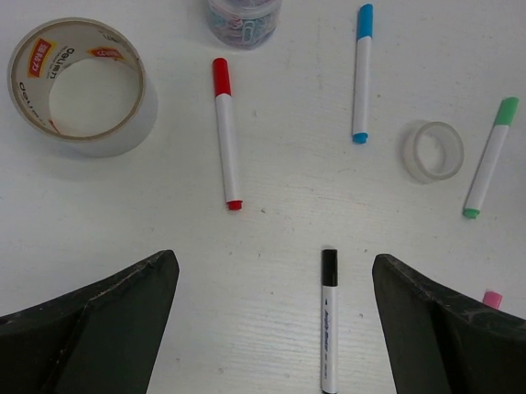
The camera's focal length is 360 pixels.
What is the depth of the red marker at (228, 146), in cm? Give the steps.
Real span ≈ 12.3 cm
Endpoints: (219, 58), (235, 210)
Span in pixels = sqrt((235 - 219)^2 + (210 - 58)^2) = 153 px
Distance = focal length * real span / span in pixels = 360 * 12.3 / 153 = 28.9 cm
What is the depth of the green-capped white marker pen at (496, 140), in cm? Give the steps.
Real span ≈ 12.4 cm
Endpoints: (469, 218), (512, 97)
Span in pixels = sqrt((512 - 469)^2 + (218 - 97)^2) = 128 px
Distance = focal length * real span / span in pixels = 360 * 12.4 / 128 = 34.9 cm
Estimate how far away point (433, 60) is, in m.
0.33
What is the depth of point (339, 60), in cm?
31.5
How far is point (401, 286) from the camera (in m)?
0.11
